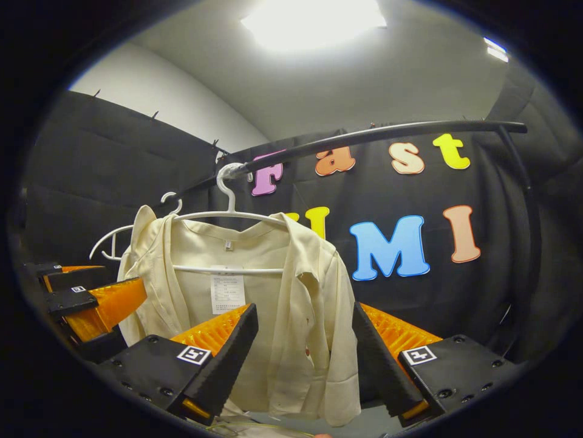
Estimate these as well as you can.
**Between pixel (315, 310) and pixel (327, 80), which is at greater depth? Reply in plain English.**
Pixel (327, 80) is the farther one.

**what depth is pixel (255, 81) at
Reply in plain English.**
Around 177.2 cm.

**Pixel (211, 134) is how far from the camera? Reply in plain English.**
It's 204.4 cm away.

**What distance separates pixel (327, 260) from the camera? Reply in plain English.**
29.3 cm.

**how far is pixel (327, 260) from pixel (404, 330) in real life
Reply in plain English.**
Roughly 21.1 cm.

**Tell me how much more distant pixel (246, 258) is than pixel (404, 330). Reply in plain English.**
21.3 cm more distance.

**Work out how far pixel (255, 81) is from pixel (315, 310). Reply in plain English.**
Somewhere around 259.9 cm.

**How far are pixel (246, 258) and pixel (211, 134) from each other? Reply in plain English.**
It comes to 233.5 cm.

